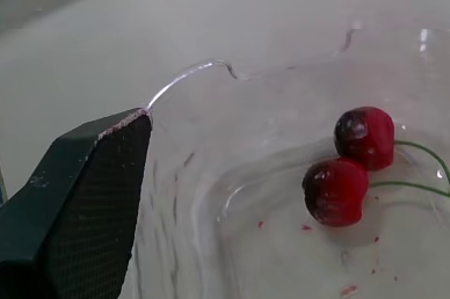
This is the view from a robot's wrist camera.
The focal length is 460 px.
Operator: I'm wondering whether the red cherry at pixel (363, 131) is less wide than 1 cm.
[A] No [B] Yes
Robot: A
